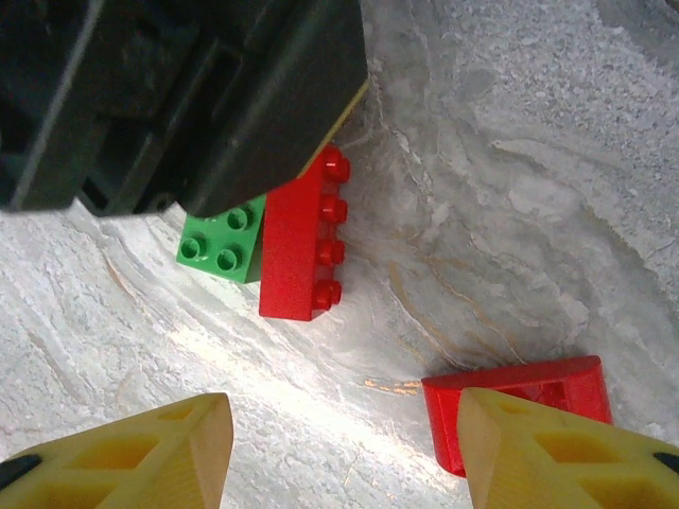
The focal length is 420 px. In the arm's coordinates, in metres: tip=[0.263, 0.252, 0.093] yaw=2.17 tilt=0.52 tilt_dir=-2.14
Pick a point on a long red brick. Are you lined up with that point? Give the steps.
Long red brick: at (302, 249)
Where the gripper would land: (386, 347)
Gap right in the image ≈ -0.025 m
Gap up in the image ≈ 0.039 m
Image right, in the arm's axes = (cos(yaw), sin(yaw)) = (cos(2.17), sin(2.17)) = (-0.564, 0.826)
Image up, in the arm's axes = (-sin(yaw), cos(yaw)) = (-0.826, -0.564)
Move = gap right * image right + gap up * image up = -0.025 * (-0.564, 0.826) + 0.039 * (-0.826, -0.564) = (-0.018, -0.043) m
Target = tip + move = (0.263, 0.252) + (-0.018, -0.043) = (0.245, 0.209) m
Distance to move = sqrt((-0.018)^2 + (-0.043)^2) = 0.047 m
Lined up (within 0.02 m)? 0.047 >= 0.02, so no
